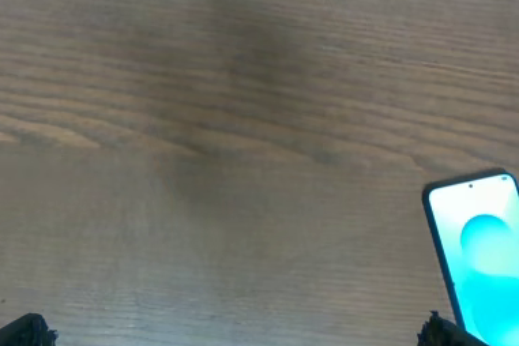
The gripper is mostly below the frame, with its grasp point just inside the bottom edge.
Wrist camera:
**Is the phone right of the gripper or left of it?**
right

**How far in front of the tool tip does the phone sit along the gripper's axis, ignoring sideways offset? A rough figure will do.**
183 mm

